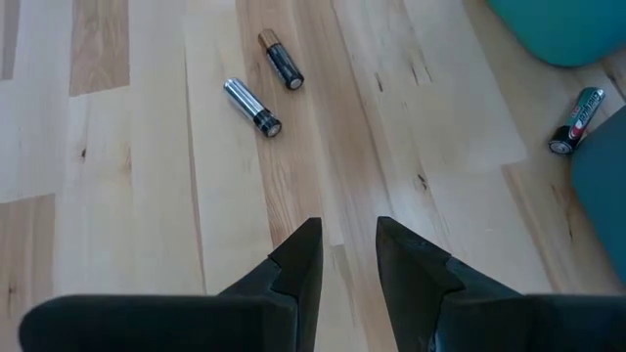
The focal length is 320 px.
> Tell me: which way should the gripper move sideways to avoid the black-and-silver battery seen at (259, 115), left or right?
right
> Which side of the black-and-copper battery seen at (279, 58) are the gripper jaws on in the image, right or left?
right
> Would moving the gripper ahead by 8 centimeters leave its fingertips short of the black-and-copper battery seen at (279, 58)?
yep
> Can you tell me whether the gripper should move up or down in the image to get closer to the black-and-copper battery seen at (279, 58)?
up
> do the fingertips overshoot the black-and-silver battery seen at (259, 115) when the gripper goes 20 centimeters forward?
yep
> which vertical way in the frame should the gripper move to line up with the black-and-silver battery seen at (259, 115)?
up
